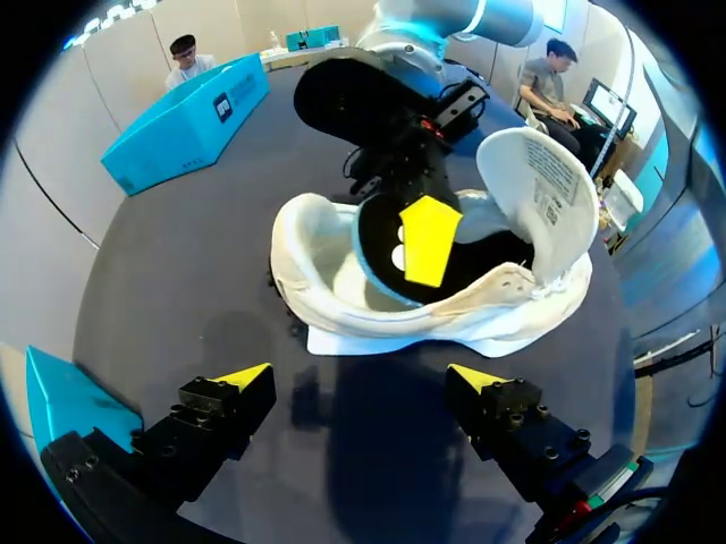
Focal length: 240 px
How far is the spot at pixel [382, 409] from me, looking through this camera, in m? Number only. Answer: 0.171
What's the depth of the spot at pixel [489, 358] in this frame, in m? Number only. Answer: 0.182
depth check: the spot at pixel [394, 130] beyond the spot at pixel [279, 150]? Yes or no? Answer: No.
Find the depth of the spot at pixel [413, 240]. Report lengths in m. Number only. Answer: 0.112
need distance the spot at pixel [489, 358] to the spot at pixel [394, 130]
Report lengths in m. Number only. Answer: 0.197
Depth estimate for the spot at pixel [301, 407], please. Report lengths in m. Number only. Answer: 0.173
